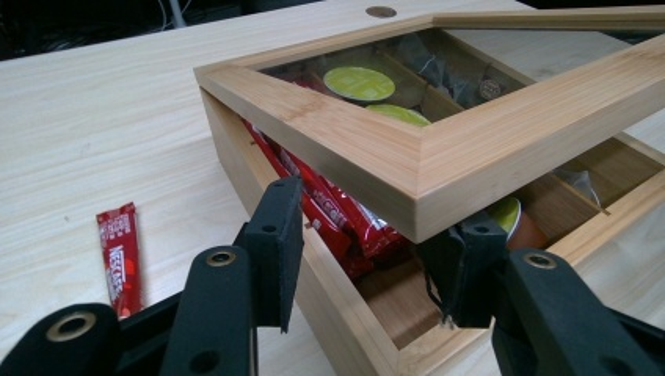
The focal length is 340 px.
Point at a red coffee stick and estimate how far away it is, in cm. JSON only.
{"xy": [116, 221], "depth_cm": 24.1}
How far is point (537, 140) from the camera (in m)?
0.084
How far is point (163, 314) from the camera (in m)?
0.064
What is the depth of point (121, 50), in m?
0.431
